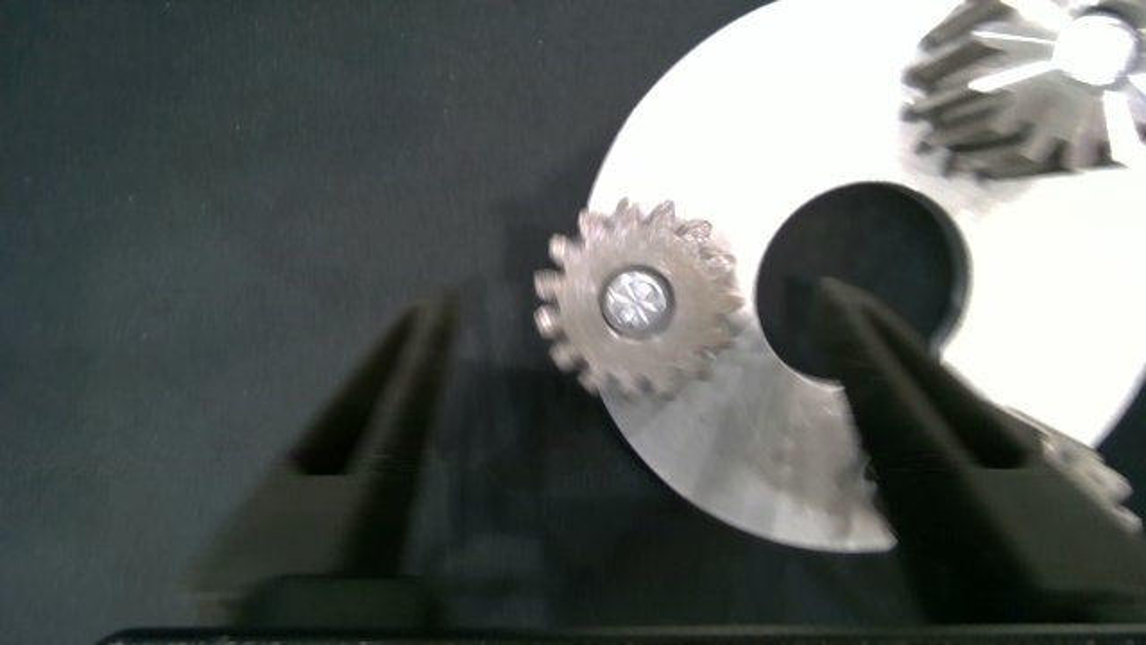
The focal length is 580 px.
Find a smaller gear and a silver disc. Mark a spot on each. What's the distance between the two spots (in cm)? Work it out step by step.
Smaller gear: pixel (640, 300), depth ≈ 11.8 cm
Silver disc: pixel (1075, 323), depth ≈ 13.6 cm
Difference across the image ≈ 10.4 cm
Depth difference = 13.6 - 11.8 = 1.8 cm
Distance = sqrt(difference across the image^2 + depth difference^2) = sqrt(10.4^2 + 1.8^2) = 10.6 cm
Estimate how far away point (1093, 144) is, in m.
0.105
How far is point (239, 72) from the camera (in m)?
0.154
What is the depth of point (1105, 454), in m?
0.146
